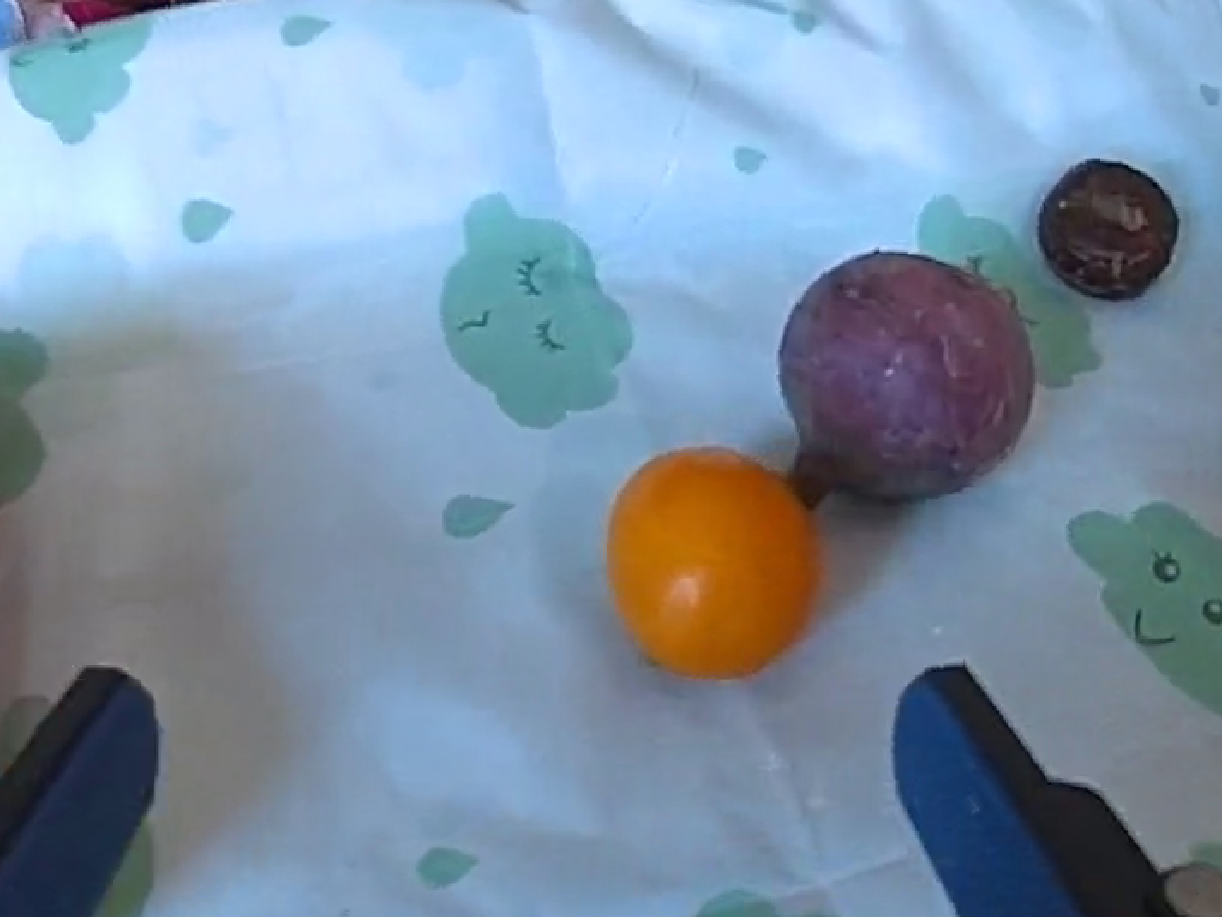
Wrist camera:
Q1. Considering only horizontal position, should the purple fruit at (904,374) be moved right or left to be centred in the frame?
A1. left

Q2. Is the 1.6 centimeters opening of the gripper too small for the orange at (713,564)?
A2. yes

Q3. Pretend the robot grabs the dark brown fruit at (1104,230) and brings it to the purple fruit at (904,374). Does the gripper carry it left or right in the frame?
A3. left

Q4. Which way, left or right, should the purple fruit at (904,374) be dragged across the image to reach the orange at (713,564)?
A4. left

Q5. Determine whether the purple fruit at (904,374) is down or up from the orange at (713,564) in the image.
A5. up

